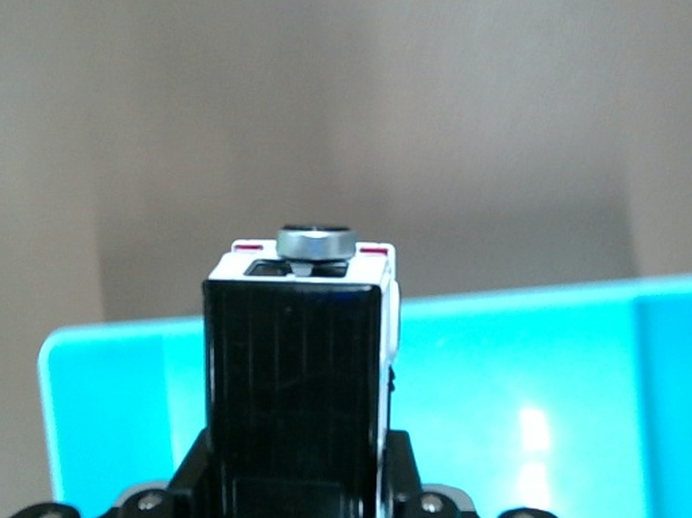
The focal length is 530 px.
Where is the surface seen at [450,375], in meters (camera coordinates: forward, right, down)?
(0.324, 0.065, 0.072)

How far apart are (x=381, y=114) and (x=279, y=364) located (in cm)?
22.2

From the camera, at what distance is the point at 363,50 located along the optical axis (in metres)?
0.32

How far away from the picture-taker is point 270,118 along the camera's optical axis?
12.90 inches

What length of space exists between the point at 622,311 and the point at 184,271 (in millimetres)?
272

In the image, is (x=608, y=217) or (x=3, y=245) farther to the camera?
(x=3, y=245)

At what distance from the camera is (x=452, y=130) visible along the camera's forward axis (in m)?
0.32

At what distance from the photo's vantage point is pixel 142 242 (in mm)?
342

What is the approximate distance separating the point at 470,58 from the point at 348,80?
73mm

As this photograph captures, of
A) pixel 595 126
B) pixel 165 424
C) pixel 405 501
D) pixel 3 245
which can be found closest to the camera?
pixel 405 501

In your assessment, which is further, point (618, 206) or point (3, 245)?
point (3, 245)

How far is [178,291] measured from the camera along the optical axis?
342 mm

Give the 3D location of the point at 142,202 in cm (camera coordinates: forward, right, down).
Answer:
(34.0, -13.2, -3.7)

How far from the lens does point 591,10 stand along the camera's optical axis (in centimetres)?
30.3

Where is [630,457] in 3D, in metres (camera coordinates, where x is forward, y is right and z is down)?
(0.317, 0.174, 0.122)

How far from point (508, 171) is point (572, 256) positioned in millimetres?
63

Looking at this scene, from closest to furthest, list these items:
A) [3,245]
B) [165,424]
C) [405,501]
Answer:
[405,501], [165,424], [3,245]

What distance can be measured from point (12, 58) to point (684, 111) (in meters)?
0.42

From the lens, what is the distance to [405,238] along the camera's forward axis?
321mm

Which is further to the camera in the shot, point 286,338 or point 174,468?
point 174,468

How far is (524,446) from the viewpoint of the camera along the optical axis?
323 mm

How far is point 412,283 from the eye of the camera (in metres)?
0.32

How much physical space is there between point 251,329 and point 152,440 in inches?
8.74
